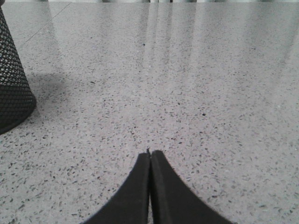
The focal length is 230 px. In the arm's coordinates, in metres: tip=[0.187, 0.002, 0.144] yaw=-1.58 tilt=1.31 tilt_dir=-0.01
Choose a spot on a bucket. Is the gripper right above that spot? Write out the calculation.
Bucket: pixel (11, 79)
Spot straight below the gripper: (154, 210)
Error right in the picture ≈ -0.112 m
Error up in the picture ≈ 0.092 m
Picture right, in the arm's axes = (cos(yaw), sin(yaw)) = (cos(-1.58), sin(-1.58)) = (-0.009, -1.000)
Picture up, in the arm's axes = (-sin(yaw), cos(yaw)) = (1.000, -0.009)
Move = error right × picture right + error up × picture up = -0.112 × (-0.009, -1.000) + 0.092 × (1.000, -0.009) = (0.093, 0.111) m
Goal = tip + move = (0.187, 0.002) + (0.093, 0.111) = (0.280, 0.113) m
Length of the move = √(0.093² + 0.111²) = 0.145 m
Lined up (within 0.02 m)? 0.145 ≥ 0.02, so no
